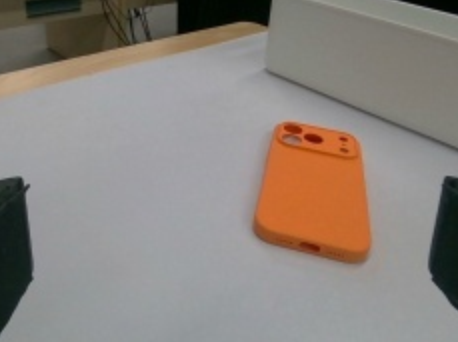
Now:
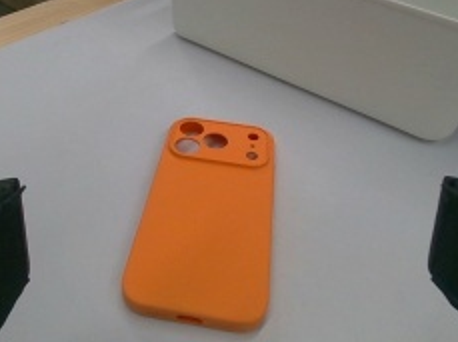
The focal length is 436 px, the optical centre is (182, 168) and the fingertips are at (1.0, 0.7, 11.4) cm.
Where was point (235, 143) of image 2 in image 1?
[329, 141]
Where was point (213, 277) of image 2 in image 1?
[325, 220]
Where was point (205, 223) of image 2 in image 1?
[313, 187]
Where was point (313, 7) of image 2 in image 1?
[393, 46]
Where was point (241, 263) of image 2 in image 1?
[346, 214]
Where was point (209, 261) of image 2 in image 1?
[320, 211]
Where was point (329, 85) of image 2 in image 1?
[400, 110]
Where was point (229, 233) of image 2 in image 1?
[333, 195]
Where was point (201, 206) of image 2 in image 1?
[309, 177]
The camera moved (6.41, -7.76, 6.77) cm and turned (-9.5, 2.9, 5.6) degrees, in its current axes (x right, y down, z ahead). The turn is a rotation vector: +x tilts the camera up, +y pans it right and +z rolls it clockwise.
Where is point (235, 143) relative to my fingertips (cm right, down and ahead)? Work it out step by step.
Match in image 1: (329, 141)
Lens distortion: small
Without the rotation = (329, 141) rotated by (9.5, -2.9, -5.6) degrees = (301, 55)
Parallax in y = 55 - 143 = -88 px
Pixels from centre = 55 - 168 = -113 px
Depth = (focal length · move down - pixels from centre · move ahead) / parallax = (436 · (-7.76) - (-113) · 6.77) / (-88) = (-3383.36 - (-765.01)) / (-88) = -2618.35 / (-88) = 29.8 cm
Right of the camera = (x - centre x) · depth / focal length = (235 - 182) · 29.8 / 436 = 3.6 cm
Down from the camera = (y - centre y) · depth / focal length = (143 - 168) · 29.8 / 436 = -1.7 cm
From the fingertips = (right, down, depth) - fingertips = (3.6, -1.7, 29.8) - (1.0, 0.7, 11.4) = (2.6, -2.4, 18.4) cm
Between the fingers? no
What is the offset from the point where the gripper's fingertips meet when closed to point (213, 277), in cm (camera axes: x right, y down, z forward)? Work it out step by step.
Match in image 1: (325, 220)
Lens distortion: small
Without the rotation = (325, 220) rotated by (9.5, -2.9, -5.6) degrees = (301, 134)
Parallax in y = 134 - 277 = -143 px
Pixels from centre = 134 - 168 = -34 px
Depth = (focal length · move down - pixels from centre · move ahead) / parallax = (436 · (-7.76) - (-34) · 6.77) / (-143) = (-3383.36 - (-230.18)) / (-143) = -3153.18 / (-143) = 22.1 cm
Right of the camera = (x - centre x) · depth / focal length = (213 - 182) · 22.1 / 436 = 1.6 cm
Down from the camera = (y - centre y) · depth / focal length = (277 - 168) · 22.1 / 436 = 5.5 cm
From the fingertips = (right, down, depth) - fingertips = (1.6, 5.5, 22.1) - (1.0, 0.7, 11.4) = (0.6, 4.8, 10.7) cm
Between the fingers? no
